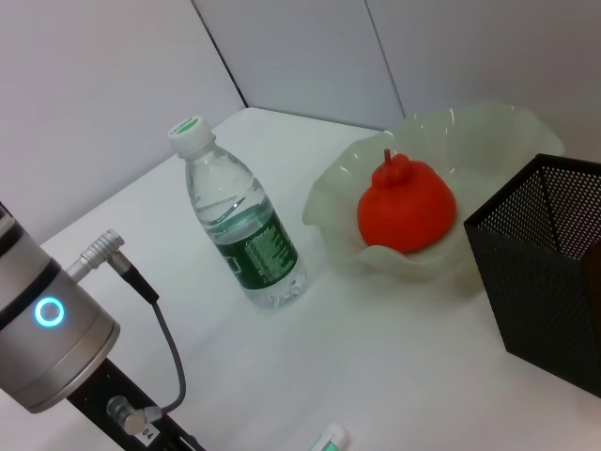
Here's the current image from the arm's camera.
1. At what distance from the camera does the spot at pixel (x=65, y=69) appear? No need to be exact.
The depth is 81 centimetres.
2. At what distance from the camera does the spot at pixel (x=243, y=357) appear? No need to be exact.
The depth is 47 centimetres.
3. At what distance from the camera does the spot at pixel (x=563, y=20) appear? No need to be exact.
The depth is 42 centimetres.
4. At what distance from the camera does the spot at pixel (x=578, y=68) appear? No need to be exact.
The depth is 43 centimetres.
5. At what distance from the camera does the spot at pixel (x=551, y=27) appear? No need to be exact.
The depth is 43 centimetres.
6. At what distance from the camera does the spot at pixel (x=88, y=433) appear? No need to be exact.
The depth is 47 centimetres.
